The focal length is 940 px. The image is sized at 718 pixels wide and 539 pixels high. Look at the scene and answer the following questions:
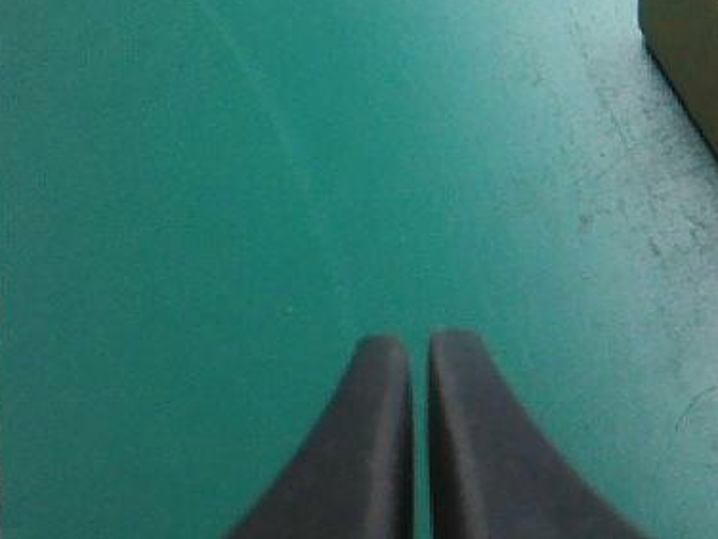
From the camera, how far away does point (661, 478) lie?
0.382 metres

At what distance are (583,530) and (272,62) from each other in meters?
0.458

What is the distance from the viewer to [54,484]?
18.94 inches

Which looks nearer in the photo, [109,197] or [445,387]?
[445,387]

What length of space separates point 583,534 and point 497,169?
1.237ft

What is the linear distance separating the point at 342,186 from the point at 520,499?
0.395 meters

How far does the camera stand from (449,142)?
45.7 centimetres

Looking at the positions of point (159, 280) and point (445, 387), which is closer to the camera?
point (445, 387)

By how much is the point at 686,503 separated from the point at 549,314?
9.2 cm

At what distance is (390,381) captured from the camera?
0.341 feet

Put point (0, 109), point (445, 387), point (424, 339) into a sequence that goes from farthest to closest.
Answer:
point (0, 109)
point (424, 339)
point (445, 387)

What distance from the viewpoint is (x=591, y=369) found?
1.322ft

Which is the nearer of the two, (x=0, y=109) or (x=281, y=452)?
(x=281, y=452)

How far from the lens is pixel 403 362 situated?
0.366 feet

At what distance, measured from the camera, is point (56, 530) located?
0.473 metres

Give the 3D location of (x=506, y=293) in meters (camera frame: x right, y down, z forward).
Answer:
(0.066, 0.011, 0.425)

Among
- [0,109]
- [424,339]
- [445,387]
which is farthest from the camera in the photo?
[0,109]

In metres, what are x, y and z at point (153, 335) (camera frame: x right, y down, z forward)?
(-0.102, 0.032, 0.486)

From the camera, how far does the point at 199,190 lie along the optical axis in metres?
0.502

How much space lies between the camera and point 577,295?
413 millimetres

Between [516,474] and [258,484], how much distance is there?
1.216 feet

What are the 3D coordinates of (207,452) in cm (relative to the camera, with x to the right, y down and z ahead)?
(-7.0, 8.3, 45.7)

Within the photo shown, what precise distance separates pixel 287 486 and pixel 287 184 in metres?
0.403
